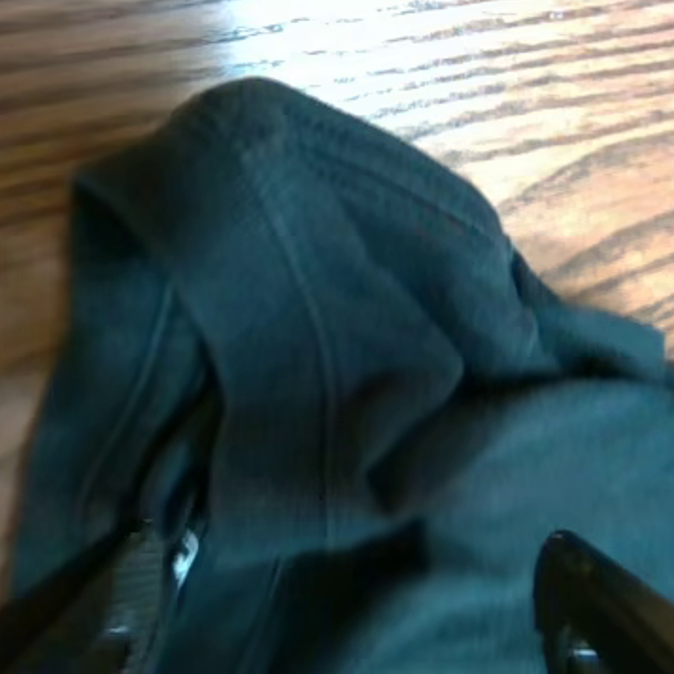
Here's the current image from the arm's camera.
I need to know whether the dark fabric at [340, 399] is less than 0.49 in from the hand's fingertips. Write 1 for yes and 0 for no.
0
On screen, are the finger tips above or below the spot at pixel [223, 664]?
above
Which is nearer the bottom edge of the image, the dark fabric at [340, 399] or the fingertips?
the fingertips
